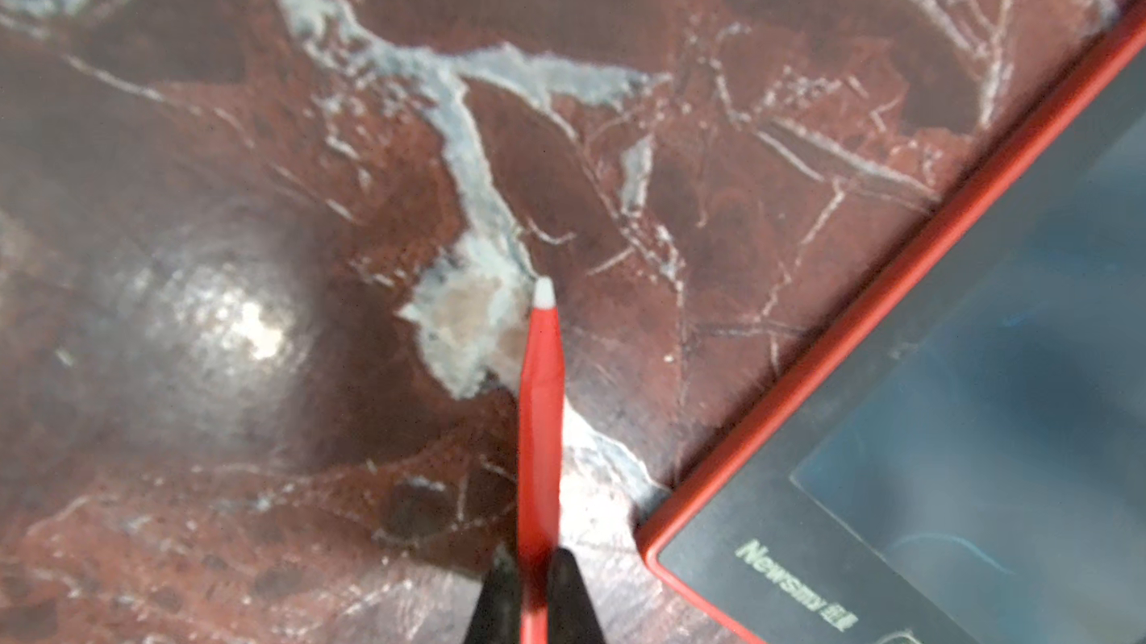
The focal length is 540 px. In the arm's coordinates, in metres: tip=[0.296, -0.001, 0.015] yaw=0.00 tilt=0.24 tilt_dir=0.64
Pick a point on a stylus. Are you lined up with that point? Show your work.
Stylus: at (538, 421)
Spot straight below the gripper: (531, 570)
Offset right in the picture: about 0.000 m
Offset up in the picture: about 0.030 m
Picture right, in the arm's axes = (cos(yaw), sin(yaw)) = (cos(0.00), sin(0.00)) = (1.000, 0.000)
Picture up, in the arm's axes = (-sin(yaw), cos(yaw)) = (0.000, 1.000)
Move = offset right * picture right + offset up * picture up = 0.000 * (1.000, 0.000) + 0.030 * (0.000, 1.000) = (0.000, 0.030) m
Target = tip + move = (0.296, -0.001) + (0.000, 0.030) = (0.296, 0.029) m
Length of the move = sqrt(0.000^2 + 0.030^2) = 0.030 m
Lined up (within 0.02 m)? 0.030 >= 0.02, so no
